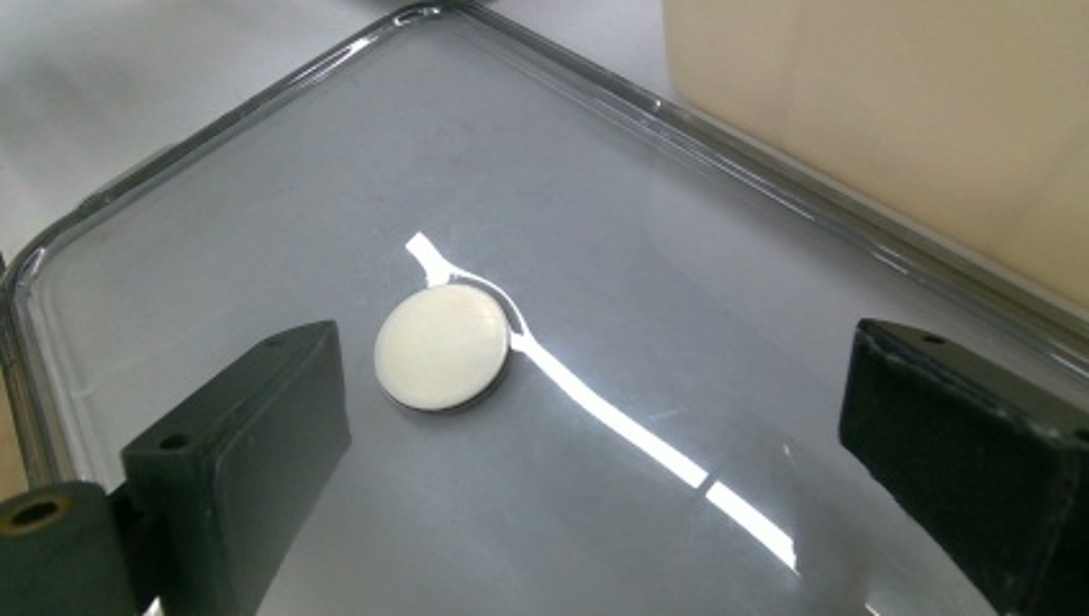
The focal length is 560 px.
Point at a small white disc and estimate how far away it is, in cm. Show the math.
Location: (443, 337)
Edges: (376, 347), (507, 347)
Size in pixels = 507 − 376 = 131 px
Physical size ≈ 3.5 cm
Distance = focal length × physical size / size in pixels = 560 × 3.5 / 131 = 15.0 cm
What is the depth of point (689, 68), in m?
0.167
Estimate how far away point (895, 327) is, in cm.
8.0
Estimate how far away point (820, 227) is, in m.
0.146
